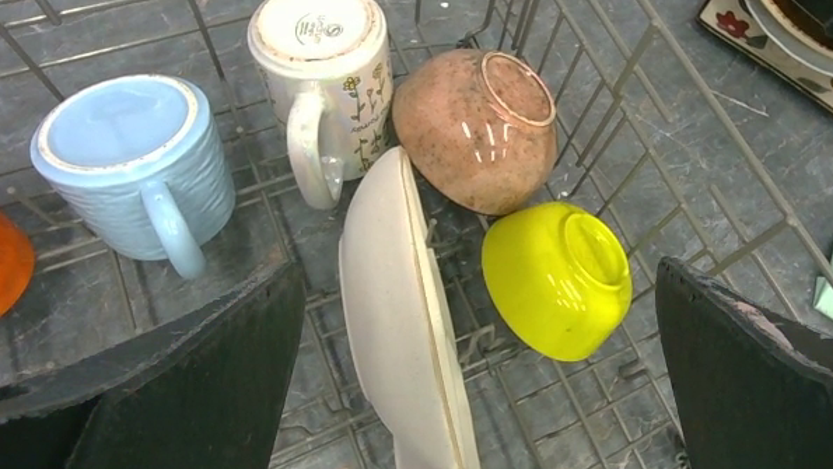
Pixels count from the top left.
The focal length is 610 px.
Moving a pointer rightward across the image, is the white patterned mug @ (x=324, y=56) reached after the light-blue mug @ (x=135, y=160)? yes
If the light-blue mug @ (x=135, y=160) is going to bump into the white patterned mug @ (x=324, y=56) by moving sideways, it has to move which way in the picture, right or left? right
